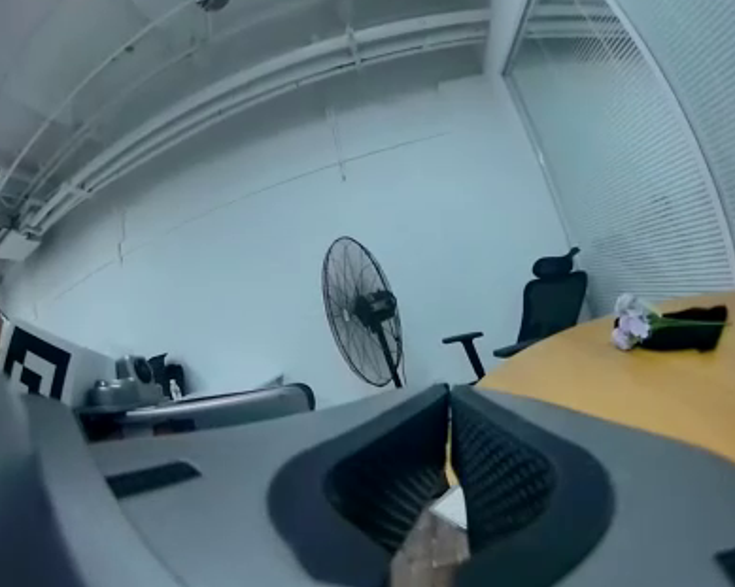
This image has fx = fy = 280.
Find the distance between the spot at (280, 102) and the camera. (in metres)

2.247

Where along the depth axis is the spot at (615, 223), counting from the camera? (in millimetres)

980

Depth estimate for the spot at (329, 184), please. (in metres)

2.117

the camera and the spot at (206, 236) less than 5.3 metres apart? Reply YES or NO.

YES

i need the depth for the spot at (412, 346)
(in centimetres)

198.6

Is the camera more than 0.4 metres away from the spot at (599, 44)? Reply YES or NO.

YES

